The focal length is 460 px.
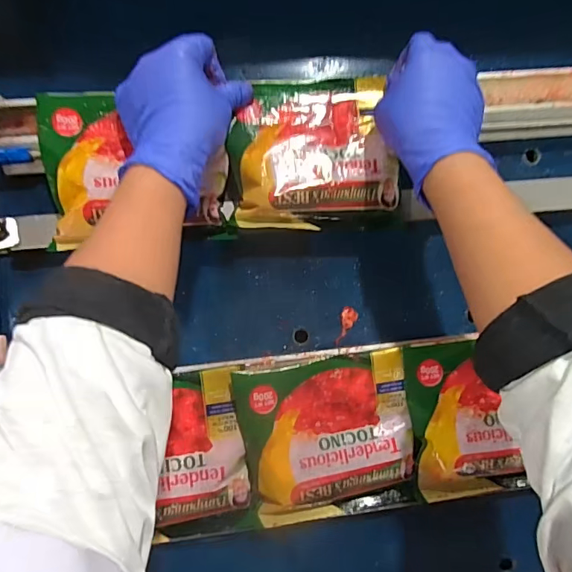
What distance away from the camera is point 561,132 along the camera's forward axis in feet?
1.41

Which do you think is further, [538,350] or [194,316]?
[194,316]

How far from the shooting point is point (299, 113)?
0.40 m

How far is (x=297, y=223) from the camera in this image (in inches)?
15.29

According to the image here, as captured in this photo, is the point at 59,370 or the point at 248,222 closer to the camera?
the point at 59,370

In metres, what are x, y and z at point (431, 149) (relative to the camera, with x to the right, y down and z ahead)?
(0.099, -0.092, 0.314)

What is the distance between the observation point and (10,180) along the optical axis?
1.299 ft

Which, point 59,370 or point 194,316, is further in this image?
point 194,316

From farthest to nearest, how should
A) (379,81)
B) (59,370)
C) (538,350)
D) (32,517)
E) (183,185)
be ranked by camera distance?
(379,81) > (183,185) > (538,350) > (59,370) > (32,517)

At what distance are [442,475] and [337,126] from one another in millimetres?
307

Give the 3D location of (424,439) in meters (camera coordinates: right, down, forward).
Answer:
(0.116, 0.129, 0.374)

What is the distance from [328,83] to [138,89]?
163 mm

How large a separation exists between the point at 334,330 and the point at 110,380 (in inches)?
8.71

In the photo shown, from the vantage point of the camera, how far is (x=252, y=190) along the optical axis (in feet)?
1.24

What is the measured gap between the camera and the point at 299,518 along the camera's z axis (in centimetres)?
35.7

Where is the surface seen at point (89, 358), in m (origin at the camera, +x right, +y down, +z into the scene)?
(-0.093, 0.035, 0.218)

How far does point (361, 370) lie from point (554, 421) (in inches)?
6.47

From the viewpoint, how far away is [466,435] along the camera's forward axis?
36.8 centimetres

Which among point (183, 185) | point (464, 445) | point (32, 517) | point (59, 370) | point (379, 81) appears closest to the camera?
point (32, 517)

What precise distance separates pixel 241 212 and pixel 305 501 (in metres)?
0.24

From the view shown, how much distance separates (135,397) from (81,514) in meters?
0.06

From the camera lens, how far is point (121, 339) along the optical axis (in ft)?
0.76

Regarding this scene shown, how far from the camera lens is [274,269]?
0.41 metres
